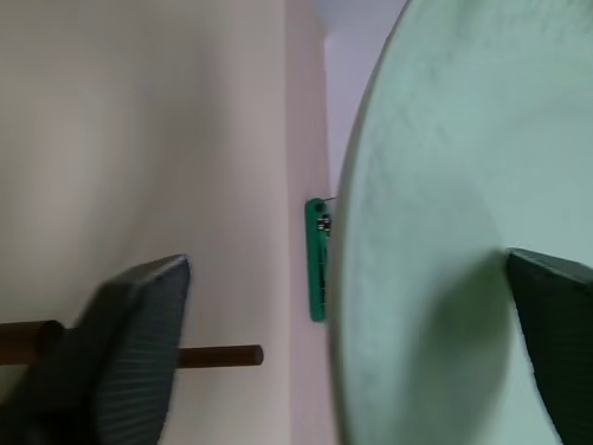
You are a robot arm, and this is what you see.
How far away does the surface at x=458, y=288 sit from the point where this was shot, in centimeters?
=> 10cm from the camera.
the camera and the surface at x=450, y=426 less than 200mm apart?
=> yes
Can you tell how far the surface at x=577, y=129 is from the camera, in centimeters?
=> Roughly 14cm from the viewpoint.
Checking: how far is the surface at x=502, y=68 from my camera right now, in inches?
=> The camera is 5in from the surface at x=502, y=68.
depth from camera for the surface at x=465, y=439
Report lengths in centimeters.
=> Depth: 10cm.
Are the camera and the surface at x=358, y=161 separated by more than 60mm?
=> yes
